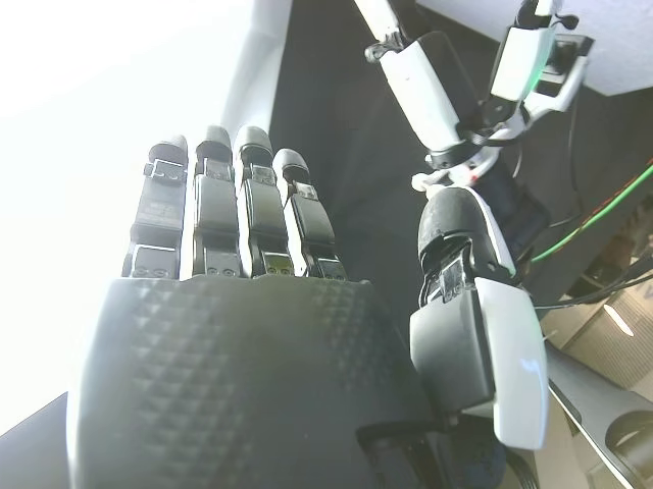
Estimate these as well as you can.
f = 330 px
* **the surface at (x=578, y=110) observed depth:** 66.9 centimeters
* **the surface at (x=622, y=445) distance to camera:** 33.9 centimeters
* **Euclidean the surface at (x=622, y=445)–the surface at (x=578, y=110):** 66.2 centimeters
